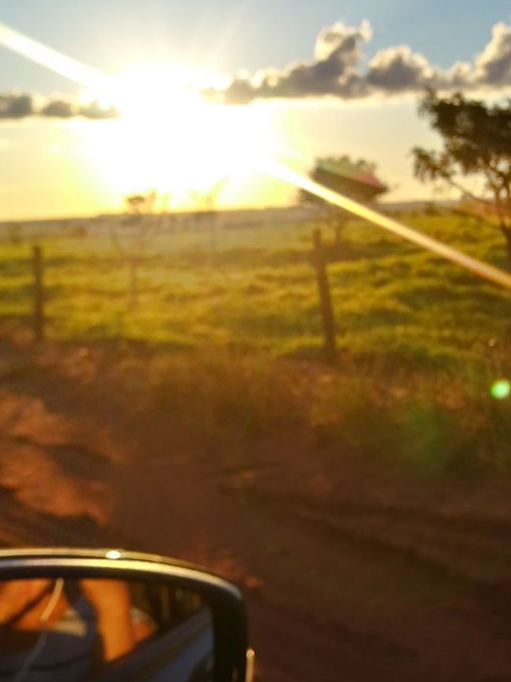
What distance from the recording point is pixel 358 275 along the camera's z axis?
36136 millimetres

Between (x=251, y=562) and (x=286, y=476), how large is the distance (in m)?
1.78

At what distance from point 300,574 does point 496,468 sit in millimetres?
1854

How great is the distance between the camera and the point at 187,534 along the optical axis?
316 inches

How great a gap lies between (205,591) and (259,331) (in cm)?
2012

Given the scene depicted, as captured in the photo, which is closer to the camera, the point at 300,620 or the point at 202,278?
the point at 300,620

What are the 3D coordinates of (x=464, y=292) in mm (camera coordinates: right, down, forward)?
(5432, -1271, 28857)

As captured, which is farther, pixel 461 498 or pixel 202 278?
pixel 202 278

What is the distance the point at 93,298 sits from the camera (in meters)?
32.9

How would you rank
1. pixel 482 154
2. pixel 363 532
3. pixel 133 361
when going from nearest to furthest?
pixel 363 532 → pixel 133 361 → pixel 482 154

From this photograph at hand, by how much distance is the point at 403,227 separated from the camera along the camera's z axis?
51.7 metres

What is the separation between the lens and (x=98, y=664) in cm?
231

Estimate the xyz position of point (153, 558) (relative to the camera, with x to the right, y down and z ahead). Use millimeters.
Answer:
(-207, 445, 2335)

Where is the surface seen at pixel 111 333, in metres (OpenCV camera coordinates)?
(-2.64, -0.14, 20.62)

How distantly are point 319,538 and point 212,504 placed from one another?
4.33 ft

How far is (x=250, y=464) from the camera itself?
9.62 metres

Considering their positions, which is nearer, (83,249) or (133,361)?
(133,361)

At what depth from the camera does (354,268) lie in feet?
126

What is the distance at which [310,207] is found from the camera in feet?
187

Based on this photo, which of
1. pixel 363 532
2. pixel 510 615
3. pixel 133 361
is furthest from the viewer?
pixel 133 361

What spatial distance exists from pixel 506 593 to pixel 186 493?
11.1 ft

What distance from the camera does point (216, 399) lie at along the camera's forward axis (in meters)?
11.3

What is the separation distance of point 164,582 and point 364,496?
599 centimetres
